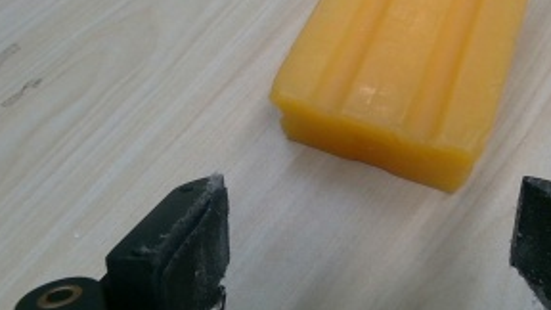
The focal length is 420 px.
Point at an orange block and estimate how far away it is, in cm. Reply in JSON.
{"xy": [412, 46], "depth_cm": 14.0}
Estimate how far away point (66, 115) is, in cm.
17.5
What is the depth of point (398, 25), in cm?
14.4
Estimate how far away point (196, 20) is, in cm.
19.3
